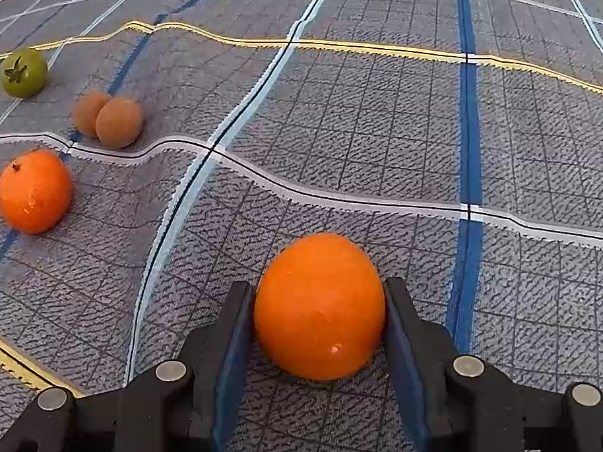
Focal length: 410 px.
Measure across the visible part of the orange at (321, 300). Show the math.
Real size ≈ 4.1 cm
Edge pixels: (305, 379), (336, 234)
Size in the image = √((336 − 305)² + (379 − 234)²) = 148 px
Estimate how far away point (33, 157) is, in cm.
15.0
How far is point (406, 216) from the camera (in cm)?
14.7
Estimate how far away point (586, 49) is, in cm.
21.4
